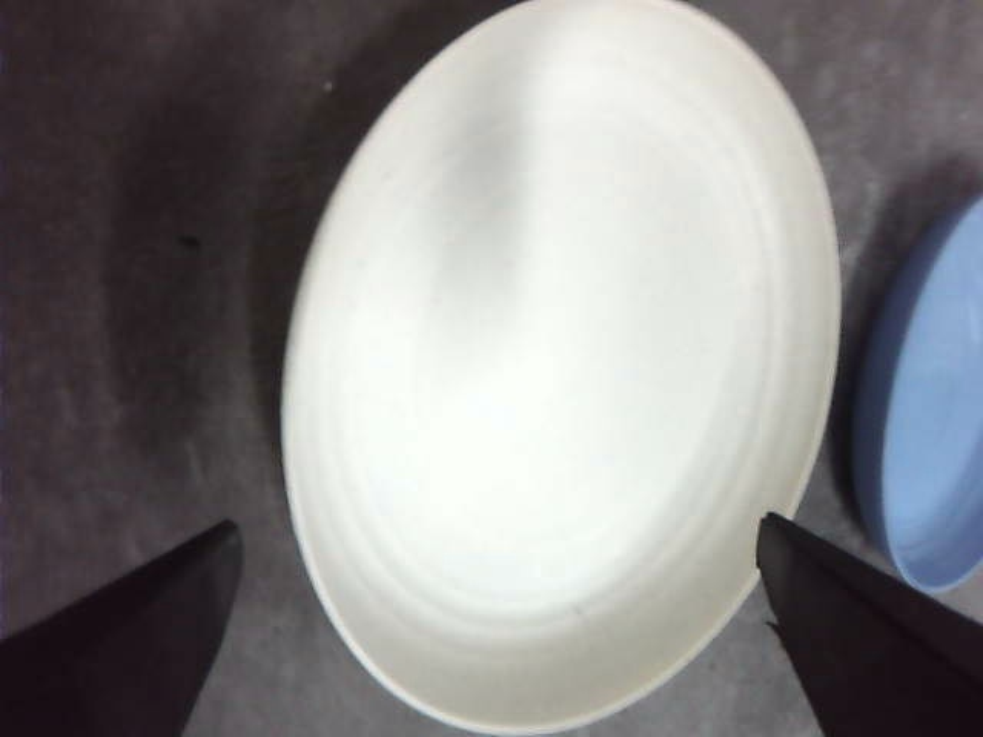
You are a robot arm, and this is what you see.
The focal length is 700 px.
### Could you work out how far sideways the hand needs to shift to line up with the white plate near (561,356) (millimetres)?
Right 17 mm

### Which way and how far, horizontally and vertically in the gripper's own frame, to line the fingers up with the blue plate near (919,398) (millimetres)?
Right 206 mm, then down 65 mm

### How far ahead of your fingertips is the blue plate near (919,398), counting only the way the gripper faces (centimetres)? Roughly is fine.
About 22 cm

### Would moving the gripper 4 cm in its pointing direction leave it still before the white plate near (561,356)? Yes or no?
Yes

